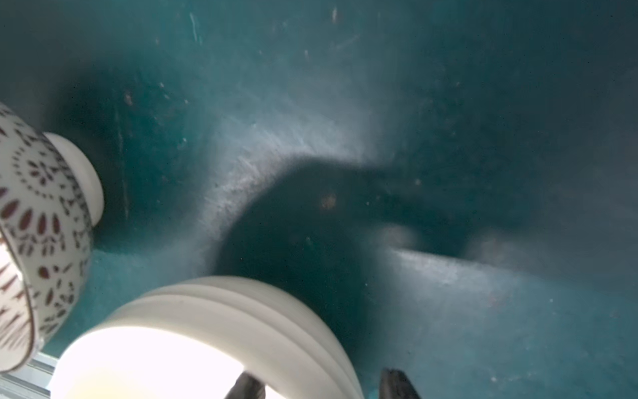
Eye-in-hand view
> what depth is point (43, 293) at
approximately 11.2 centimetres
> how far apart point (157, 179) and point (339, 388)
approximately 11.4 centimetres
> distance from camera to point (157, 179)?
approximately 15.4 centimetres
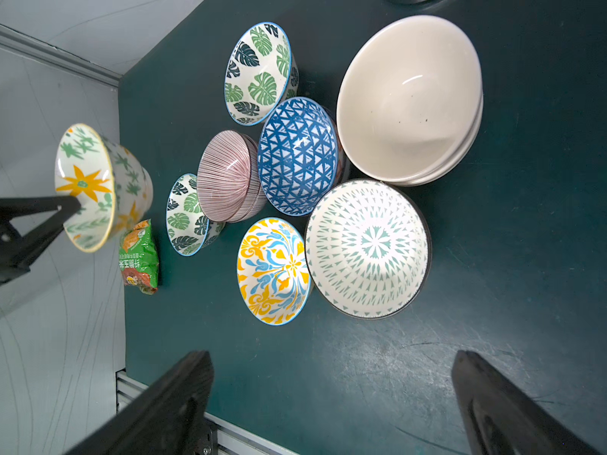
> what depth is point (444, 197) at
approximately 25.3 centimetres
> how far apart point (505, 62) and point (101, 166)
approximately 43.4 centimetres
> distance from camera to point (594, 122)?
approximately 18.9 centimetres
